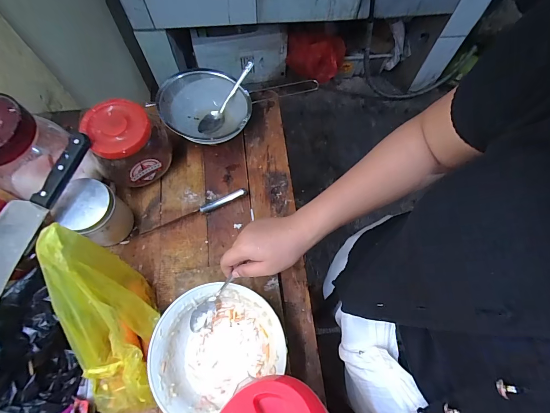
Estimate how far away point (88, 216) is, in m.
0.474
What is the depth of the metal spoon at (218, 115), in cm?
59.9
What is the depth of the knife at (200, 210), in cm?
56.0
